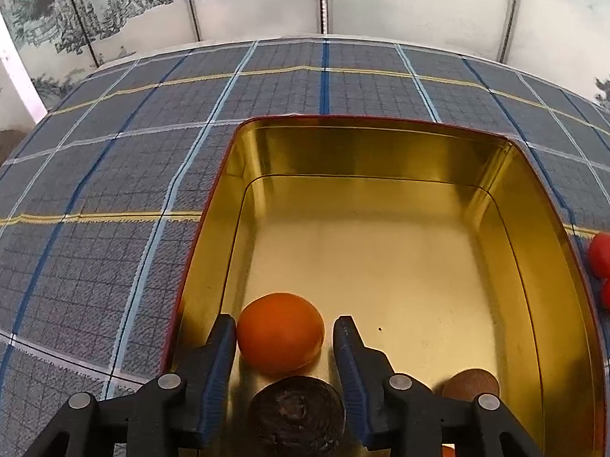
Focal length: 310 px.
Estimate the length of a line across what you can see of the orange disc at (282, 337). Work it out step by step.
Real size ≈ 3.1 cm
Edge pixels: (268, 295), (293, 370)
Apparent size = sqrt((293 - 268)^2 + (370 - 295)^2) = 79 px
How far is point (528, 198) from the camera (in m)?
0.133
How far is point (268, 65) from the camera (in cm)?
32.2
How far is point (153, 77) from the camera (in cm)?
34.5
